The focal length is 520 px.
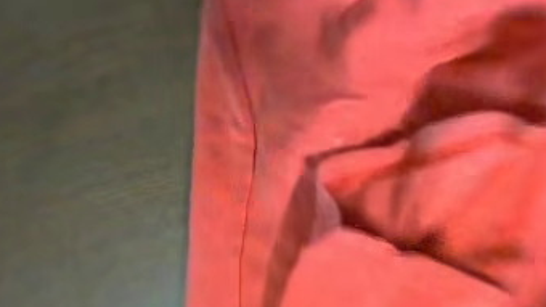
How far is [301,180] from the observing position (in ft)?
0.780

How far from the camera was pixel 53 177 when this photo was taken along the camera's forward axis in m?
0.292

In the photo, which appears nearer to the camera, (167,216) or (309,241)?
(309,241)

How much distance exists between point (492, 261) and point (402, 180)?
5.1cm

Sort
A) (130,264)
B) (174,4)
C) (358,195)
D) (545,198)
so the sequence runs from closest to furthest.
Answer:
(545,198), (358,195), (174,4), (130,264)

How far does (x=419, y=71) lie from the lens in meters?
0.212

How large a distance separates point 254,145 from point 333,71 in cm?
5.0

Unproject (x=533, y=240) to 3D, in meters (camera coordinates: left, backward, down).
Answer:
(-0.108, -0.200, 0.035)

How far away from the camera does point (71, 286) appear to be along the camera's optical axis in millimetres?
296

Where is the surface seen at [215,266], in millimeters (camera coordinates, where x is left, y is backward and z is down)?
(27, -260, 56)

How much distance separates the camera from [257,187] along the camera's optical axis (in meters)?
0.246

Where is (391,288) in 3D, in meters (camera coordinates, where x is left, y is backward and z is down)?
(-0.053, -0.226, 0.061)

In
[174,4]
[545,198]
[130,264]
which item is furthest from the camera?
[130,264]

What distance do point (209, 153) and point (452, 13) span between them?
0.125 metres

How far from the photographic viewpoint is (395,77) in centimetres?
21.6

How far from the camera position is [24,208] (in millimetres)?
302

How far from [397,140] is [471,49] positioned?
0.155 ft

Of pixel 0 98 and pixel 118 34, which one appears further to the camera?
pixel 0 98

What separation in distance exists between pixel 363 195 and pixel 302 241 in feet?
0.122

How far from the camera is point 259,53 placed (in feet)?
0.784

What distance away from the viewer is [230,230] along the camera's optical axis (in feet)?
0.835

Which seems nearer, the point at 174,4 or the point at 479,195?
the point at 479,195

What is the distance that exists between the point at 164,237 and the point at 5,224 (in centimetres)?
10.1
